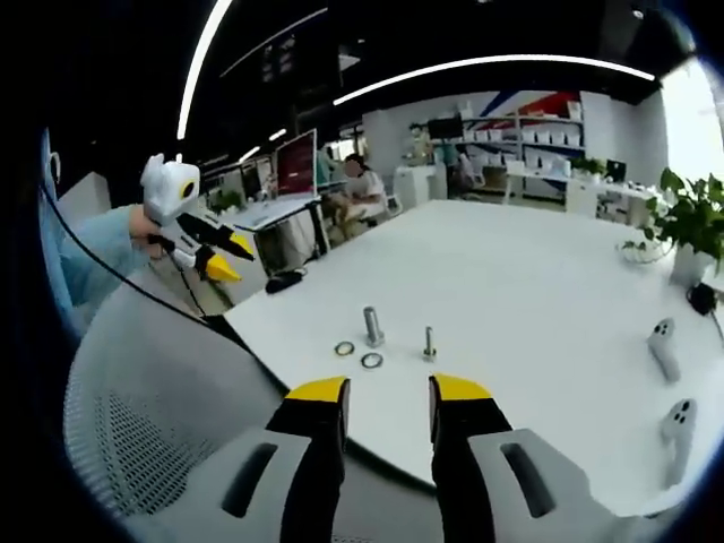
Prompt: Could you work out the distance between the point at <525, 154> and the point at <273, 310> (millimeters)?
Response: ~5911 mm.

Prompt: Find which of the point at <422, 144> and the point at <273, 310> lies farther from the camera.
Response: The point at <422, 144>.

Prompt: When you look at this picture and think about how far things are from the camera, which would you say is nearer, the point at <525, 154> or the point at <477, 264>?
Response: The point at <477, 264>.

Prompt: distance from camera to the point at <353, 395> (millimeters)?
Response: ~301 mm.

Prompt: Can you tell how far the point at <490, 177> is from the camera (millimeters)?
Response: ~4927 mm.

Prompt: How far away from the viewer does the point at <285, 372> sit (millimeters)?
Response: ~352 mm.

